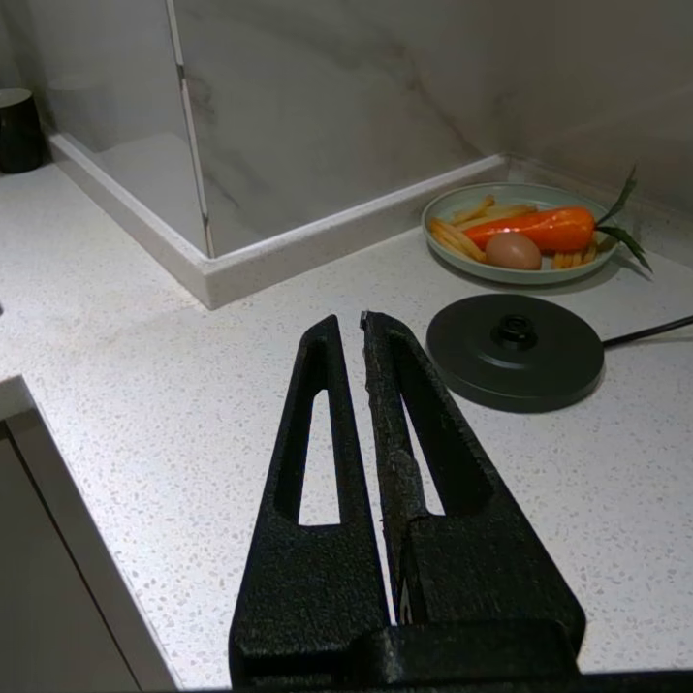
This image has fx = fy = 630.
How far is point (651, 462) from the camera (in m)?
0.420
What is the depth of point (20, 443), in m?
0.567
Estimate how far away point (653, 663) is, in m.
0.317
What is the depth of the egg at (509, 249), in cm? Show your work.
Actual span ~ 4.9 cm
Opposite edges: (487, 247), (541, 253)
Apparent span = sqrt((541 - 487)**2 + (253 - 247)**2) = 54 px
Depth = focal length * actual span / apparent span = 630 * 4.9 / 54 = 57.2 cm
